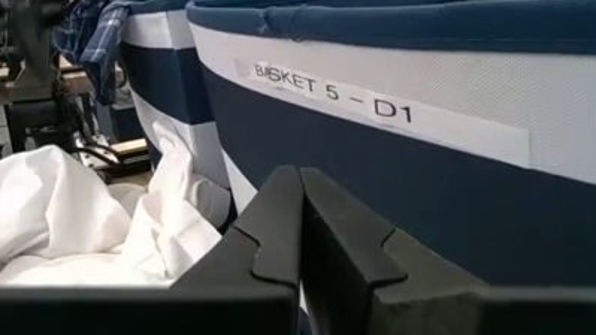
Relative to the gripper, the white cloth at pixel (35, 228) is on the left.
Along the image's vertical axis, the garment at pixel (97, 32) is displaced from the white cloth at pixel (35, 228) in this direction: up.
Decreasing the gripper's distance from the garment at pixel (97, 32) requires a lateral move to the left.
